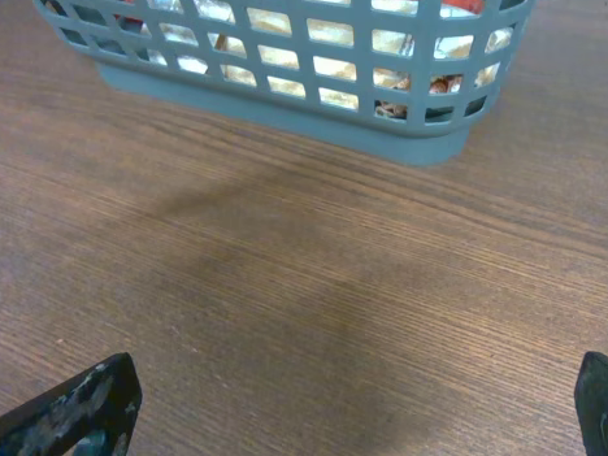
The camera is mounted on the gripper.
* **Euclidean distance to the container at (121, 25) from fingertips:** 12 inches
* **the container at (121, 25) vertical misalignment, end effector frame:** 3 inches up
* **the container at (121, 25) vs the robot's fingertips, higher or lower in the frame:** higher
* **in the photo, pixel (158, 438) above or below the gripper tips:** below
